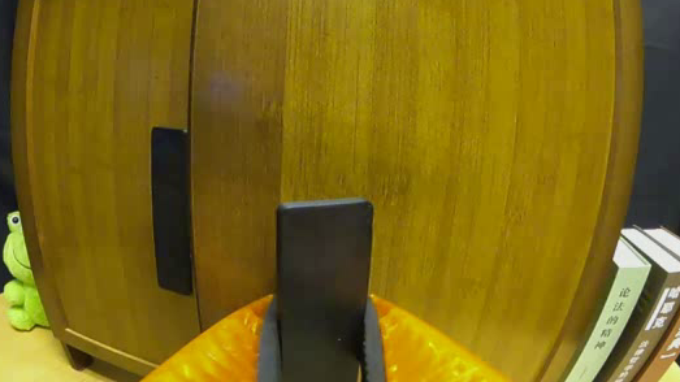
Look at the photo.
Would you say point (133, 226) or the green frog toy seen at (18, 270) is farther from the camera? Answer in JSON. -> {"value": "green frog toy seen at (18, 270)"}
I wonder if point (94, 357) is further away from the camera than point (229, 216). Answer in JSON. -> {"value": true}
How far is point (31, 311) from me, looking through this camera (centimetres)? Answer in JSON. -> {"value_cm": 52.2}
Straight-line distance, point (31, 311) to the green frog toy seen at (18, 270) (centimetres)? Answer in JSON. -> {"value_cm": 9.1}
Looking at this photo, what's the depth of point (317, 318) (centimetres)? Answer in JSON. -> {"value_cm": 13.5}
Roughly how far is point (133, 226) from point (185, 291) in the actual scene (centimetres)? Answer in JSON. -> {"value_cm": 9.0}
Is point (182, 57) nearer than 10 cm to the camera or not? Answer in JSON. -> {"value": false}
